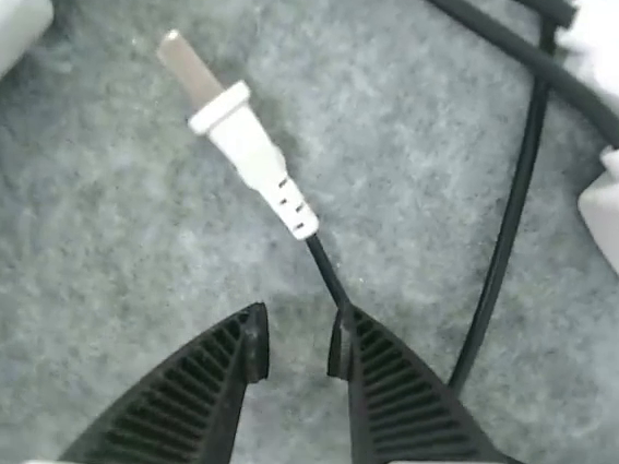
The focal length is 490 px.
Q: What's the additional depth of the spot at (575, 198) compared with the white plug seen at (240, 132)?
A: 2.4 cm
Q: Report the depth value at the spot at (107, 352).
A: 12.7 cm
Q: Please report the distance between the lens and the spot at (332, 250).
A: 13.0 cm
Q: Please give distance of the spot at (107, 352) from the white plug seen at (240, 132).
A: 6.6 cm
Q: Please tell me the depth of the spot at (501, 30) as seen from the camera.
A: 12.7 cm
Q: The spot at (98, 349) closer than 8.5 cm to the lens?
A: nope
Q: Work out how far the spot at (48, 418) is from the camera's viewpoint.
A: 12.7 cm
